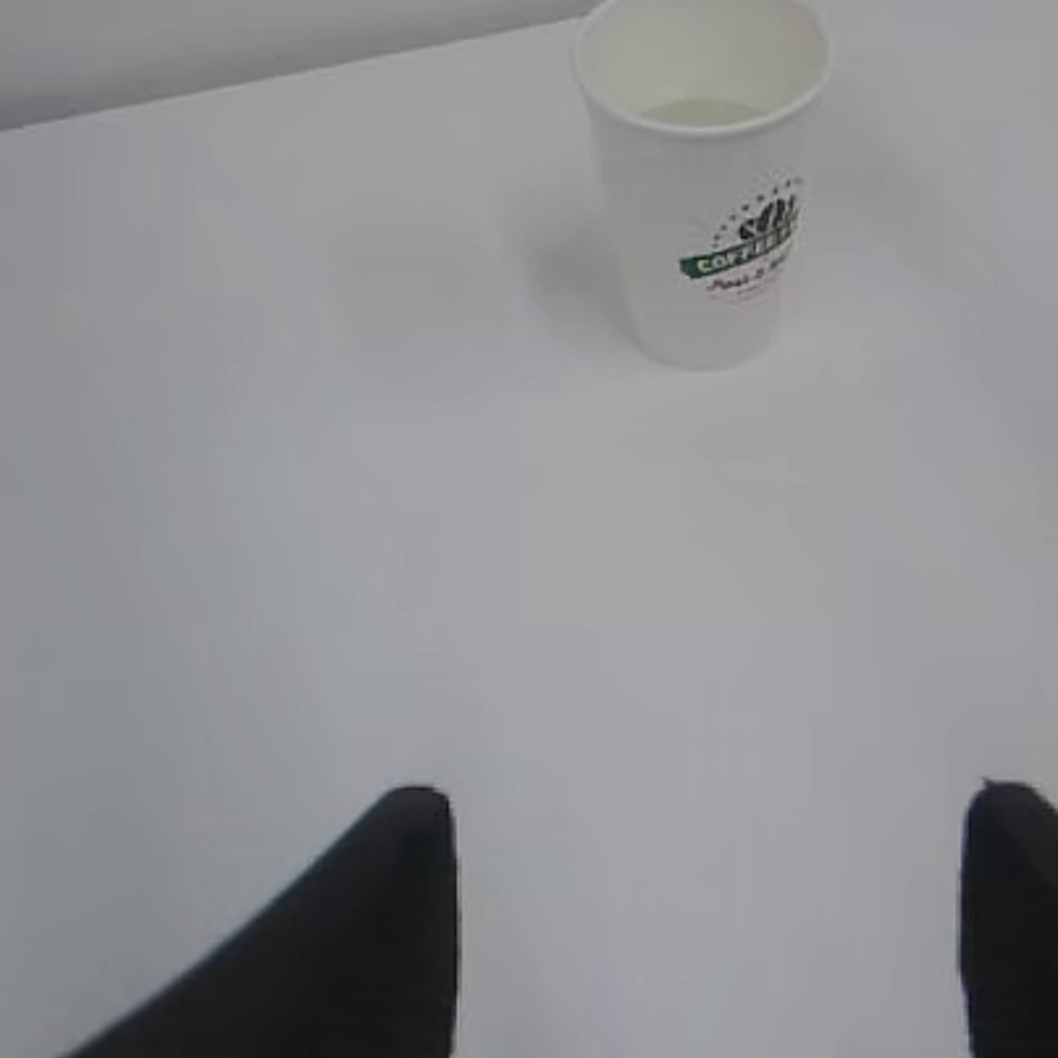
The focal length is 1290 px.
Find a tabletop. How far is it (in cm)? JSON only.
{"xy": [164, 479], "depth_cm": 45.5}
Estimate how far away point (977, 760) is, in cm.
38.2
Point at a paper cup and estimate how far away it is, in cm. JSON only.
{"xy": [704, 164], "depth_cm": 40.3}
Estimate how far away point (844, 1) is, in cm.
63.4
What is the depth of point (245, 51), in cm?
62.3
